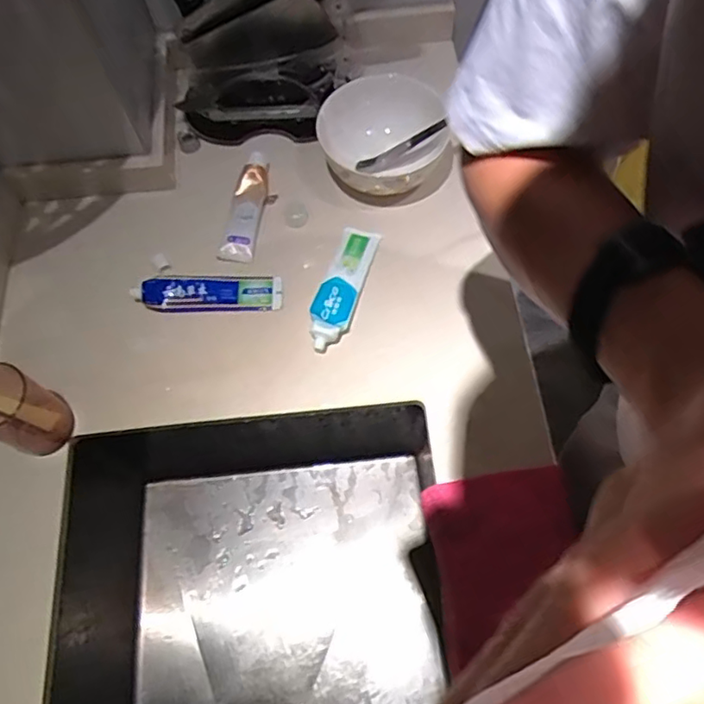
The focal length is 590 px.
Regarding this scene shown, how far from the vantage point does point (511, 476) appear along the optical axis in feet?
1.900

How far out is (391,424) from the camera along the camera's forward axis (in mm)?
714

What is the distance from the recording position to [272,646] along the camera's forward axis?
2.435 feet

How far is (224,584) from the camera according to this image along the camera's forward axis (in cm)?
77.3

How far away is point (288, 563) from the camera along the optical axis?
780 millimetres

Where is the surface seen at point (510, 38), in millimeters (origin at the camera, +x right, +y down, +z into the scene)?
(78, -154, 292)

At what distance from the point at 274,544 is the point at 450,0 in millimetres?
769

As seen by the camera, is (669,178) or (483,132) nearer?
(669,178)

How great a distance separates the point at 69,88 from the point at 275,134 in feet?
0.826

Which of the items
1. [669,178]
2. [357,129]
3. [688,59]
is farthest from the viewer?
[357,129]

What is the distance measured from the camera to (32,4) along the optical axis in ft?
1.860

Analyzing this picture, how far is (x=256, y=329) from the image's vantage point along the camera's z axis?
26.45 inches

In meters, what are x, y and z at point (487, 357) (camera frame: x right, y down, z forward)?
(0.142, 0.006, 0.626)

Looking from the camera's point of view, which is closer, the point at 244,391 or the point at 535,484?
the point at 535,484

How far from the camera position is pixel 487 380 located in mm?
621

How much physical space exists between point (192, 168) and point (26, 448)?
38.8cm

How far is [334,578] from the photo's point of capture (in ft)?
2.553

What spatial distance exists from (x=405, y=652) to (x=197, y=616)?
0.268m

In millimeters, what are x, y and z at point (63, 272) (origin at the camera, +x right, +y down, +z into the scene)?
(-351, -97, 723)

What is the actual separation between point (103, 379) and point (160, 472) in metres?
0.214

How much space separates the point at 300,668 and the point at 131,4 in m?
0.843

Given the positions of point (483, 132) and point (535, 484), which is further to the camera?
point (535, 484)

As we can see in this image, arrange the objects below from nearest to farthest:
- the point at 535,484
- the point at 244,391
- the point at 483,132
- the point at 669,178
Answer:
the point at 669,178, the point at 483,132, the point at 535,484, the point at 244,391
